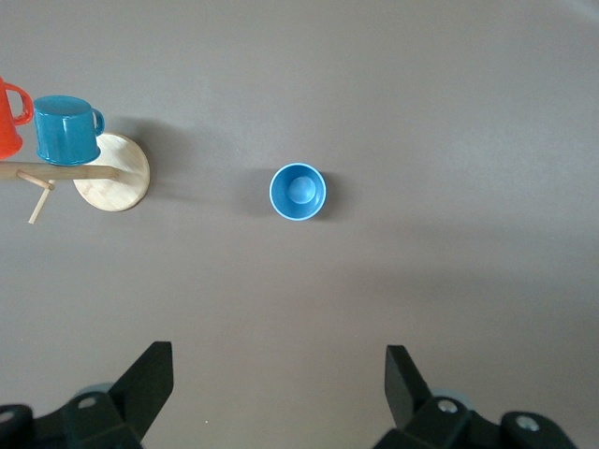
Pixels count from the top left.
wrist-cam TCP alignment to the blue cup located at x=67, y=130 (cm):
left 29 / up 16
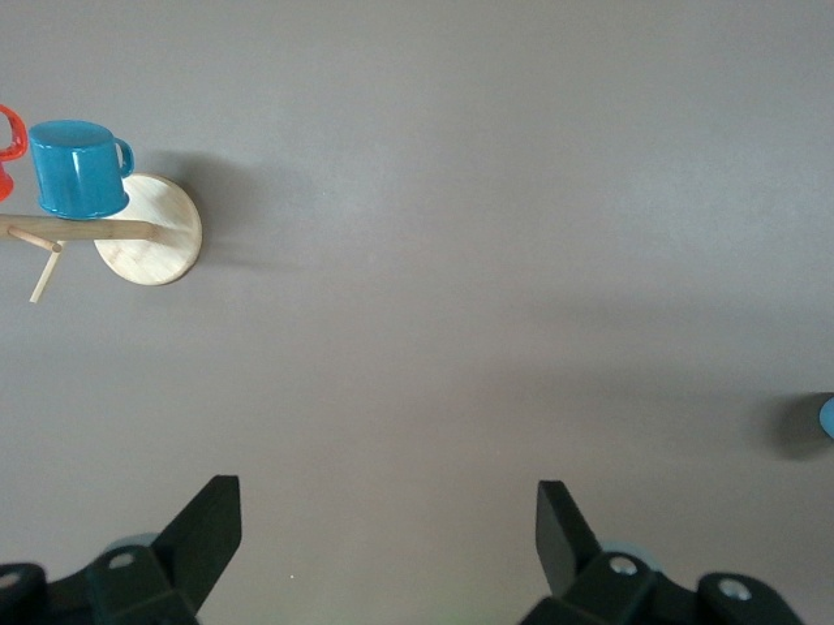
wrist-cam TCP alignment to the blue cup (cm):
left 29 / up 17
